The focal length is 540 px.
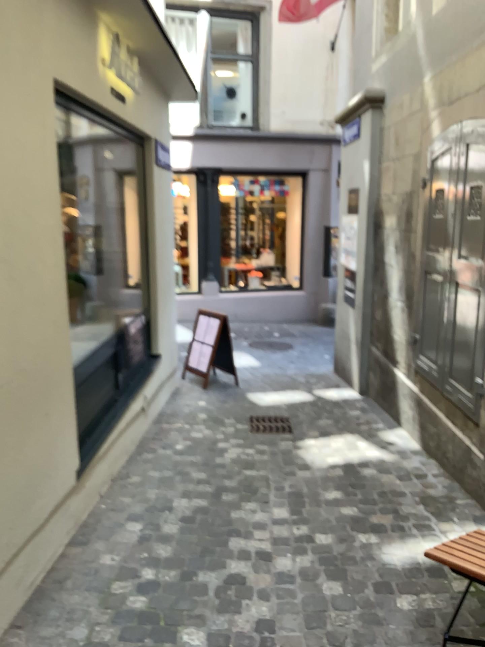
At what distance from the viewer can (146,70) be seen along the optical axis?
13.7ft

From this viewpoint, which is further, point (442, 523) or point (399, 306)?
point (399, 306)

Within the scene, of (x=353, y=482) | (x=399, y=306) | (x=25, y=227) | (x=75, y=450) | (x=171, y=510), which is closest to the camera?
(x=25, y=227)

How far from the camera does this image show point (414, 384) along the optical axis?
13.3 feet

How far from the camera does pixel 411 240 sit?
13.6ft

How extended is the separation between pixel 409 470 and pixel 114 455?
1948mm

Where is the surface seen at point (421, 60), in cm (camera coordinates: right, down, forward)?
(130, -191, 398)

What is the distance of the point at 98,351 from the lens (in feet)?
12.1

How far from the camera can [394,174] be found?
15.3 feet

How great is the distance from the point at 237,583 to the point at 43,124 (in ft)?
7.06

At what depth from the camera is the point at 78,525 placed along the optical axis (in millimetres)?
2785

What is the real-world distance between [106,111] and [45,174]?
109 cm

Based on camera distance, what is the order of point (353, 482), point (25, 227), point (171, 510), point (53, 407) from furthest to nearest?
point (353, 482) → point (171, 510) → point (53, 407) → point (25, 227)

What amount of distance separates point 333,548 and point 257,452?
141 cm

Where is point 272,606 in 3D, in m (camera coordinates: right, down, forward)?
(0.12, 1.17, 2.24)

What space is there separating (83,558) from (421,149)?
3423mm

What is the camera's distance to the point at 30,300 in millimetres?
2227

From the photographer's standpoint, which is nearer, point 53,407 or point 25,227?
point 25,227

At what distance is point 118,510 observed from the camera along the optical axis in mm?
3025

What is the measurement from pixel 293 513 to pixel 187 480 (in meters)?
0.76

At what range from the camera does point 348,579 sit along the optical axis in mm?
2424

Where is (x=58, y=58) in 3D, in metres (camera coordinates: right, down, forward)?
(-0.84, -1.19, 2.46)

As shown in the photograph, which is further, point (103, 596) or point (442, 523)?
point (442, 523)
